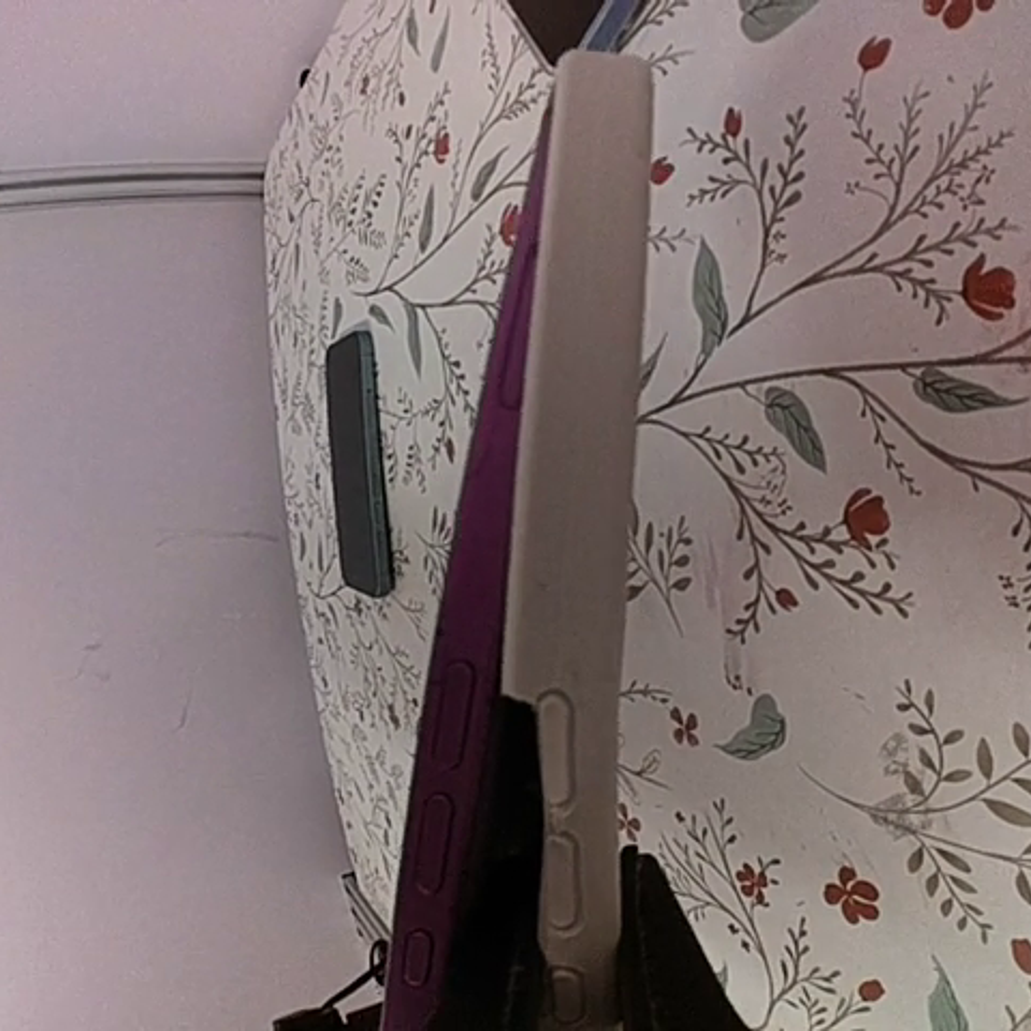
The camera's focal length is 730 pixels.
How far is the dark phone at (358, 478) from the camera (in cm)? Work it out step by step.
Physical size ~ 14.5 cm
Edge pixels: (347, 336), (368, 593)
Size in the image = sqrt((368 - 347)**2 + (593 - 336)**2) = 258 px
Distance from the camera = focal length * physical size / size in the image = 730 * 14.5 / 258 = 41.0 cm
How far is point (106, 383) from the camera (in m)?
0.581
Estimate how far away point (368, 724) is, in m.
0.485
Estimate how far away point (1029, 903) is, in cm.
11.3
